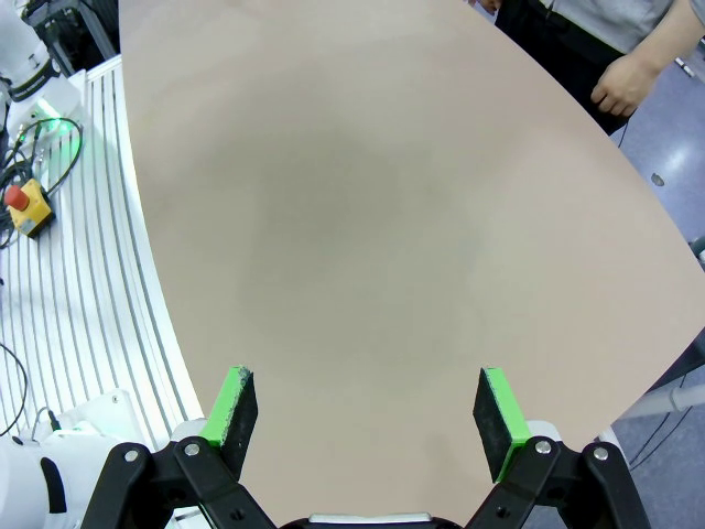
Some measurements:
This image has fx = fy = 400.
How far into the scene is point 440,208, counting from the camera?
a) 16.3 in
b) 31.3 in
a) 16.3 in

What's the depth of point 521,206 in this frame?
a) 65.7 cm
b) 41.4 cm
b) 41.4 cm

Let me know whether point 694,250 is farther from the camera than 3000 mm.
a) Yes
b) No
b) No

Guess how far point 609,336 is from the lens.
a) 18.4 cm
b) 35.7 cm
b) 35.7 cm

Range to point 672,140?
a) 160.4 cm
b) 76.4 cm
a) 160.4 cm

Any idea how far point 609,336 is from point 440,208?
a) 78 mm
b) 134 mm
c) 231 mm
c) 231 mm

